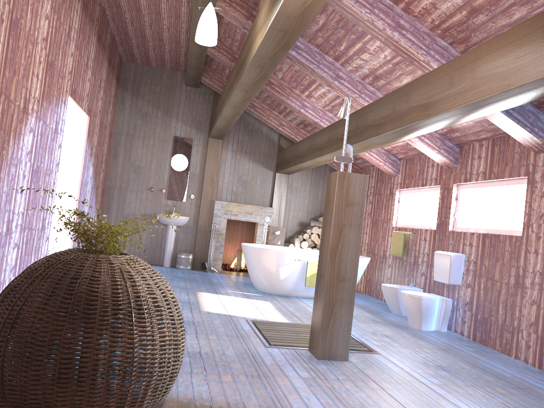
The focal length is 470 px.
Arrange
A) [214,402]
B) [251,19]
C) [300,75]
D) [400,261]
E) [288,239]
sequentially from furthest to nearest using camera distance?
1. [288,239]
2. [400,261]
3. [300,75]
4. [251,19]
5. [214,402]

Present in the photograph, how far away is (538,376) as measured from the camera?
392 centimetres

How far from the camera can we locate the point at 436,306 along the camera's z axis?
5.36m

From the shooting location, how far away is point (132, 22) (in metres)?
6.76

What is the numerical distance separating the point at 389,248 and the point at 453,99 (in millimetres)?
4162

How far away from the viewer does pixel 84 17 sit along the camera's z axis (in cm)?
543

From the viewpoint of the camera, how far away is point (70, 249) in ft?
7.64

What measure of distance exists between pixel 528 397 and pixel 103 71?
21.4 ft

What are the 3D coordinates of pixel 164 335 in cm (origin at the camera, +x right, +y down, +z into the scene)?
(-51, 62, 222)

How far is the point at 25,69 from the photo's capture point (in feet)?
12.3

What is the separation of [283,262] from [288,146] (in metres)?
3.34

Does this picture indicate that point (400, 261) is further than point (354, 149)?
Yes

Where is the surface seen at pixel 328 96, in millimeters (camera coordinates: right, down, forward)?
(789, -1492, 6568)

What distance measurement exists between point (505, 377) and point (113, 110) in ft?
23.5

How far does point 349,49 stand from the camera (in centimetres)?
507

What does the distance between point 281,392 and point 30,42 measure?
10.8 ft

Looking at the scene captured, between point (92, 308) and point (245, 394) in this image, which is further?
point (245, 394)

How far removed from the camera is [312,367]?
3.43 m

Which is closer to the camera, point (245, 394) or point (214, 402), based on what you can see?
point (214, 402)

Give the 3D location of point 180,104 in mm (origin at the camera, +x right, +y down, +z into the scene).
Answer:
(-1718, -1858, 8833)

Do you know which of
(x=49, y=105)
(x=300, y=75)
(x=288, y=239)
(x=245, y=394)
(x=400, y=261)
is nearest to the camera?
(x=245, y=394)

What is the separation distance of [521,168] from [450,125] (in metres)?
1.33

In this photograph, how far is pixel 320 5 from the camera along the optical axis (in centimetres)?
308
